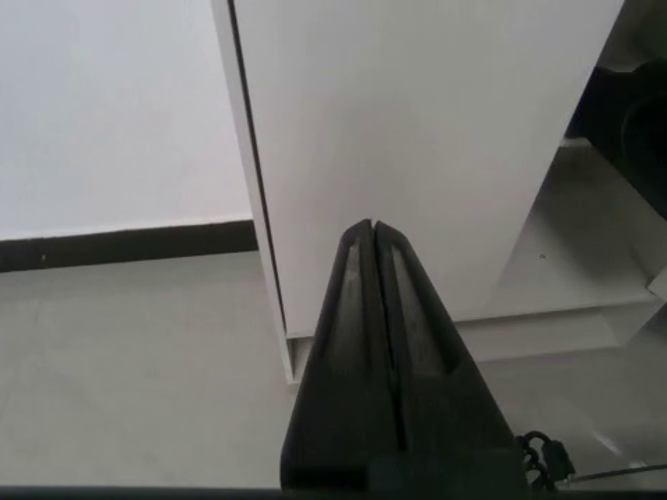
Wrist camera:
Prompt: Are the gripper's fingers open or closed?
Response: The gripper's fingers are closed, with their tips together.

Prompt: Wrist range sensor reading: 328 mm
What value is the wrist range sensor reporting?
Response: The wrist range sensor is reporting 328 mm.

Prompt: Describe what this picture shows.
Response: A black robot gripper points toward a white cabinet standing on a pale grey floor, with a white wall on the left and some dark items on the right.

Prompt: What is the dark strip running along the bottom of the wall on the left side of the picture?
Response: A black baseboard

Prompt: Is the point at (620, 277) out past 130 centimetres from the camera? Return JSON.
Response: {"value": false}

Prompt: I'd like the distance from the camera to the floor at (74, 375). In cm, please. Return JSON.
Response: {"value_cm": 60.4}

